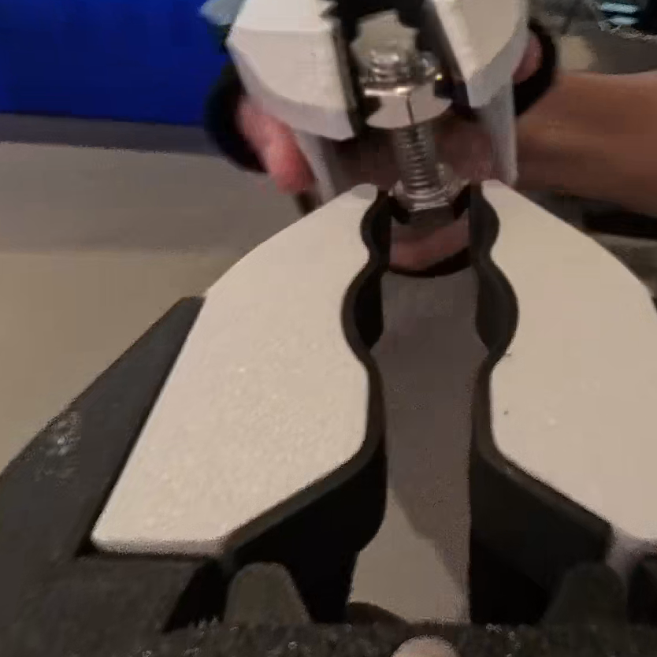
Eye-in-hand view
The z-distance from the camera to the hex nut near 405,90 is 4.3in.
In camera coordinates, the steel bolt near 421,144 has a depth of 4.6in.
Of the surface at 421,502 and the surface at 643,488, the camera is farther from the surface at 421,502.
The distance from the camera to the surface at 35,154 comes out to 14.2in.
